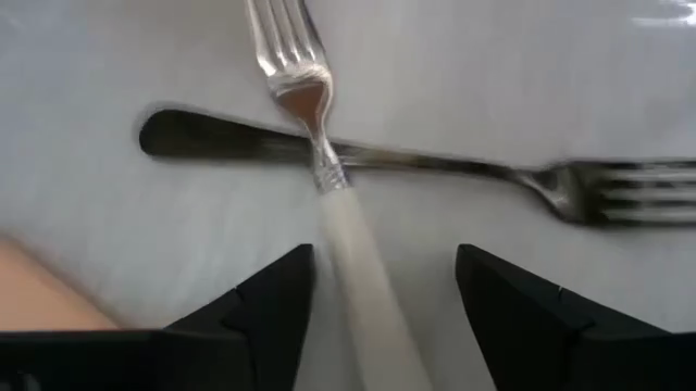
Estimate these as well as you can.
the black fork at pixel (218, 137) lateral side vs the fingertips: left
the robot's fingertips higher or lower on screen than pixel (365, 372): higher
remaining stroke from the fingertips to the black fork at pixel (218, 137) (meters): 0.030
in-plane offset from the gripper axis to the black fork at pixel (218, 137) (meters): 0.058 left / 0.033 up
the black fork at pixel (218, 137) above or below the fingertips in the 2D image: above
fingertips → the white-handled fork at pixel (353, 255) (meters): 0.012
